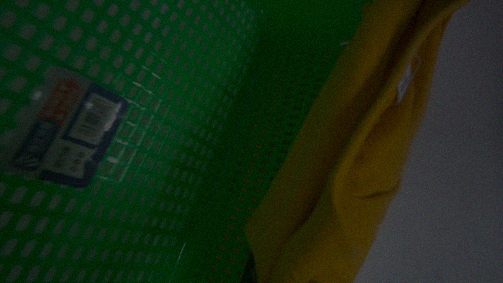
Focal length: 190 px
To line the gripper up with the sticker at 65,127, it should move eleven centimetres to the left and five centimetres up.
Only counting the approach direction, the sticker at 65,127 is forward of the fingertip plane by four centimetres.
